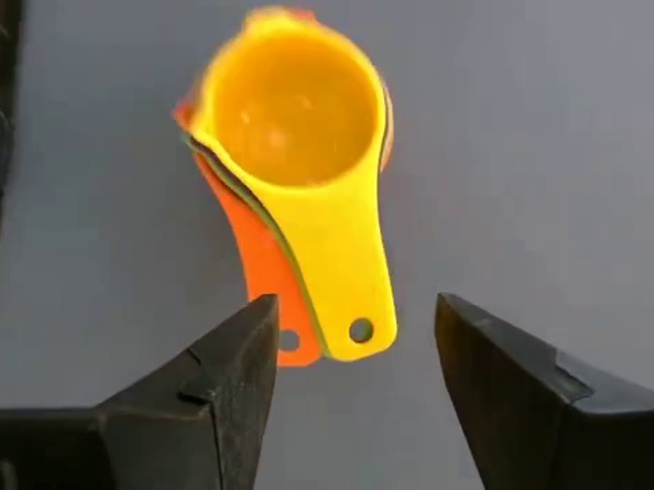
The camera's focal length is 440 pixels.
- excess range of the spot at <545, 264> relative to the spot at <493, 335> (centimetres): 16.7
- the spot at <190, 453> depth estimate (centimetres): 5.5
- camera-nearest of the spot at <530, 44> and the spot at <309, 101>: spot at <309, 101>
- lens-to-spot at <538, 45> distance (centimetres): 27.2
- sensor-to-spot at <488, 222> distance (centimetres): 25.1
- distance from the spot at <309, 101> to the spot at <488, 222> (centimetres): 12.1
